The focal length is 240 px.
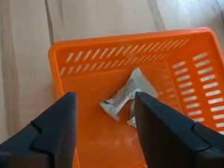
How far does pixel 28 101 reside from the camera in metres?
0.20

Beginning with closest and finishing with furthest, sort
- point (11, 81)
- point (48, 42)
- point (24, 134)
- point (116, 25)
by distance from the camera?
point (24, 134)
point (11, 81)
point (48, 42)
point (116, 25)

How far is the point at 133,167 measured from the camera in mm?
218

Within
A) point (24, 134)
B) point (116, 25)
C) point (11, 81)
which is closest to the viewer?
point (24, 134)

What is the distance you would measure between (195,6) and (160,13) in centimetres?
5.8

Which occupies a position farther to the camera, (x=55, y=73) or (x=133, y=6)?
(x=133, y=6)

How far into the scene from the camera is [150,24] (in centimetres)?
27.0

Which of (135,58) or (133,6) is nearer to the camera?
(135,58)

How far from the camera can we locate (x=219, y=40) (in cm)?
31.1

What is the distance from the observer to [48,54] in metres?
0.15

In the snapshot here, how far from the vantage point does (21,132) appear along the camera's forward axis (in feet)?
0.22

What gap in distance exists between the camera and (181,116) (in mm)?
86

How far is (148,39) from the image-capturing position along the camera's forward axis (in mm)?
193

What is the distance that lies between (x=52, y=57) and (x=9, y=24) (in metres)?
0.08

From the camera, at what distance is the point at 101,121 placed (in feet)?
0.71

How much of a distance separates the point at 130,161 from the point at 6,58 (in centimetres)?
13.8

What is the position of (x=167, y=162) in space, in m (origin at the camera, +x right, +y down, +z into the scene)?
(0.017, 0.025, 0.082)

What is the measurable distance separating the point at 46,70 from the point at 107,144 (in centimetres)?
8.2

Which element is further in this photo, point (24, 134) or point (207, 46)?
point (207, 46)

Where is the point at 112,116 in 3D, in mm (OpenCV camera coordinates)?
(0, 27, 215)

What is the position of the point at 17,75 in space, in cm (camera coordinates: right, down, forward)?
(-7.9, -0.7, 19.6)

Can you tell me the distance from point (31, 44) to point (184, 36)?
133 millimetres

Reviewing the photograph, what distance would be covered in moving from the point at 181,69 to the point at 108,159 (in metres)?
0.11
